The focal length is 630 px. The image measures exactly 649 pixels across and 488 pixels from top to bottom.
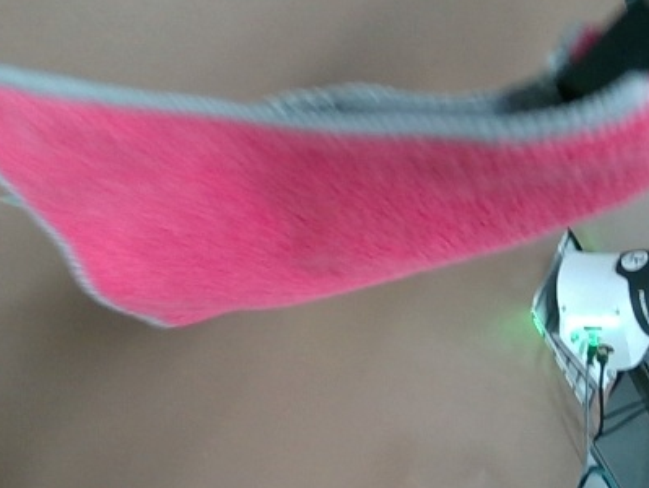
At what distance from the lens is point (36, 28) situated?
19.12 inches

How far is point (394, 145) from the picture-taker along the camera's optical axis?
0.223 meters

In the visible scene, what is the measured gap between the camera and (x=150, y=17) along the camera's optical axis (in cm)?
55.4

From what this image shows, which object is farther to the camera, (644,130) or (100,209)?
(100,209)

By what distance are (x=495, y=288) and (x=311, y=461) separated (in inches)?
15.28

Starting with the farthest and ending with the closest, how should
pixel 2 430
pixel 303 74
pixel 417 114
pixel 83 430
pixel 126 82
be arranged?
pixel 303 74
pixel 126 82
pixel 83 430
pixel 2 430
pixel 417 114

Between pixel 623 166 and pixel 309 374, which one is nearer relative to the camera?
pixel 623 166

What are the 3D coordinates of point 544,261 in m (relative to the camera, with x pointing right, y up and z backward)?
(0.340, -0.027, -0.963)

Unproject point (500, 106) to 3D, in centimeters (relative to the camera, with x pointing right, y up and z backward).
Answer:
(7.4, 5.8, -26.6)

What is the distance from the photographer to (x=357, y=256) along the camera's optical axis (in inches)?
10.50

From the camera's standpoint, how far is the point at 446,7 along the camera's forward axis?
87.4 centimetres

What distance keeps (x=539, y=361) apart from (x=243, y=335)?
526 millimetres

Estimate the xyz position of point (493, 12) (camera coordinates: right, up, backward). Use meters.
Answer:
(0.256, 0.349, -0.960)

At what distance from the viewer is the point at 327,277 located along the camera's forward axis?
0.284 m

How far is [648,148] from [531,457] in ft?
2.481

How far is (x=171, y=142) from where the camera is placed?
0.802ft

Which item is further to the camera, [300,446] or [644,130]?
[300,446]

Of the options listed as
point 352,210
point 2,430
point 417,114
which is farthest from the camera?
point 2,430

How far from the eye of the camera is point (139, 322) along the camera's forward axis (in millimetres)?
504

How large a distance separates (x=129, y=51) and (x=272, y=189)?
1.138 ft

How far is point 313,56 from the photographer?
26.87 inches

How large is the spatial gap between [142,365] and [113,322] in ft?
0.135

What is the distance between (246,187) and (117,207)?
0.058 metres
